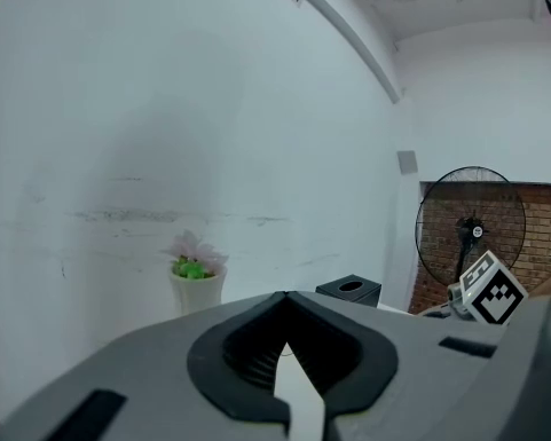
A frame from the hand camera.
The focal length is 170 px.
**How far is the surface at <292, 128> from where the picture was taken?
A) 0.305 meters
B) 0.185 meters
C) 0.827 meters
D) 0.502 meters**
D)

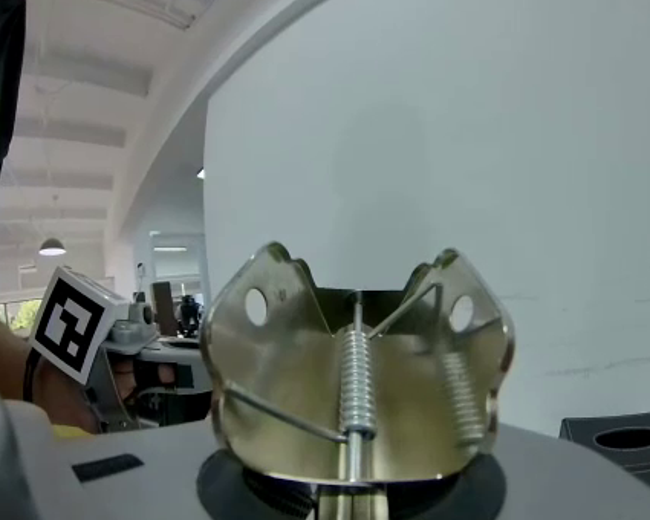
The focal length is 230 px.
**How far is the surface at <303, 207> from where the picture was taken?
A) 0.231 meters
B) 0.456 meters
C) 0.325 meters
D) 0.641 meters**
D)

